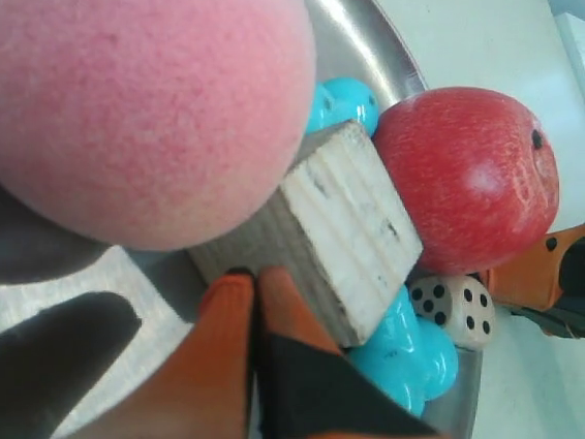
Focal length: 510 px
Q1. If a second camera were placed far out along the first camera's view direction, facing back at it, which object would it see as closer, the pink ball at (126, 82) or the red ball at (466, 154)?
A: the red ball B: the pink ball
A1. A: the red ball

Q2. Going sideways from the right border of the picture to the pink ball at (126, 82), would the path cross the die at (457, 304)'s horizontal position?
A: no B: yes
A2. B: yes

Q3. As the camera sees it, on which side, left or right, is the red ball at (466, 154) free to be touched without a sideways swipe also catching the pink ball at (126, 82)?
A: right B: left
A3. A: right

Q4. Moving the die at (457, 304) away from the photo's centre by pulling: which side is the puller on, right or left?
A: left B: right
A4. B: right

